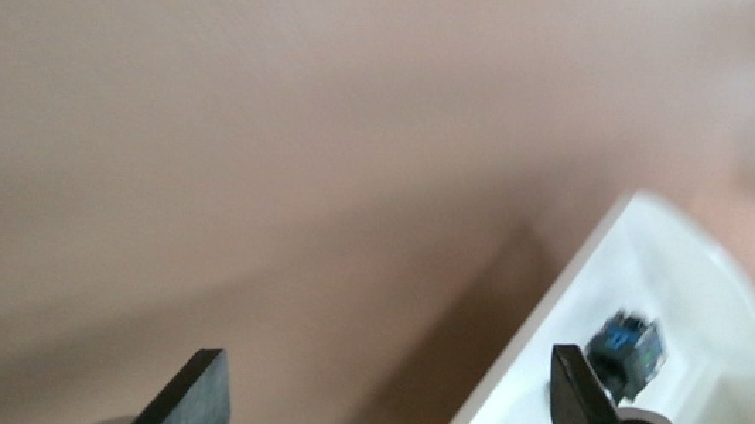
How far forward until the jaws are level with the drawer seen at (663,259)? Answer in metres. 0.257
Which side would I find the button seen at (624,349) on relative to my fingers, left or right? right
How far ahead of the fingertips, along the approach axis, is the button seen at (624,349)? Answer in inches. 8.7
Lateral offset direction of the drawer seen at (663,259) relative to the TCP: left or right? right
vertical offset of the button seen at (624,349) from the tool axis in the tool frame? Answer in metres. 0.100 down
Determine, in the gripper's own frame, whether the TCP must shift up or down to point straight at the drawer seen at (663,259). down
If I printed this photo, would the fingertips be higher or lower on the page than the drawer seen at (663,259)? lower
